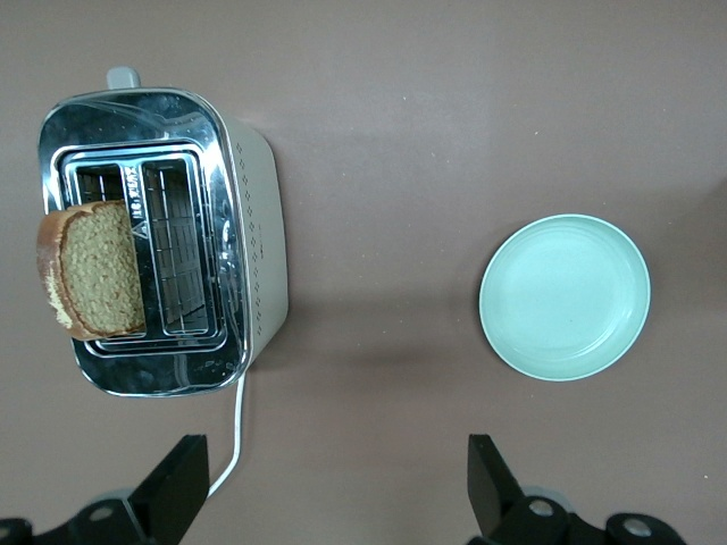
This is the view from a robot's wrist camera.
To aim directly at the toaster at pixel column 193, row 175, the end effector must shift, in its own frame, up.
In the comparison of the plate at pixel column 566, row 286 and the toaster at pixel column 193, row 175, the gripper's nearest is the toaster.
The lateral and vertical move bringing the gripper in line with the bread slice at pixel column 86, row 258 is 19.8 cm left and 6.2 cm up.
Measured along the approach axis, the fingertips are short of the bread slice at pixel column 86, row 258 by 16.5 cm.
